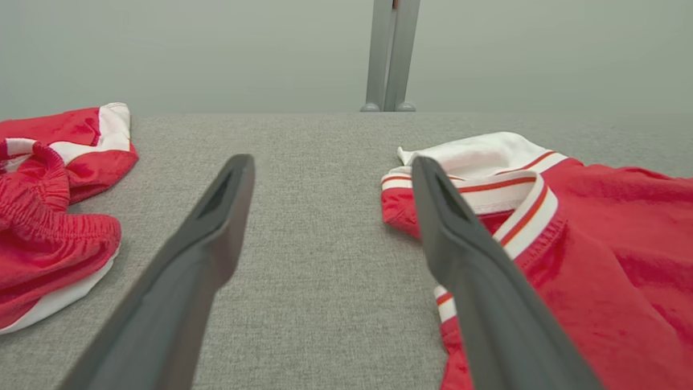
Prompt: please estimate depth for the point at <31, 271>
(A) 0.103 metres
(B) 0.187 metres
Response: B

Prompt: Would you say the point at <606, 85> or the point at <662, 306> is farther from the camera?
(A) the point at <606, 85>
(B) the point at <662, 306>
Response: A

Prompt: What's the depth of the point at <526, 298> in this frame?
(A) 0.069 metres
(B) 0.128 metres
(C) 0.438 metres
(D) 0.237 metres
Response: A

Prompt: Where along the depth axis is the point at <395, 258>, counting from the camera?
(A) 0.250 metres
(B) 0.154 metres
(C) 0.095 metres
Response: A

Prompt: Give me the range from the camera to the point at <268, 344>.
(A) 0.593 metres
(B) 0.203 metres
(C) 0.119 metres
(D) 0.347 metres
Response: B

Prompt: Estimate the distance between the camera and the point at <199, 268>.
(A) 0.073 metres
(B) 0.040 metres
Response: A

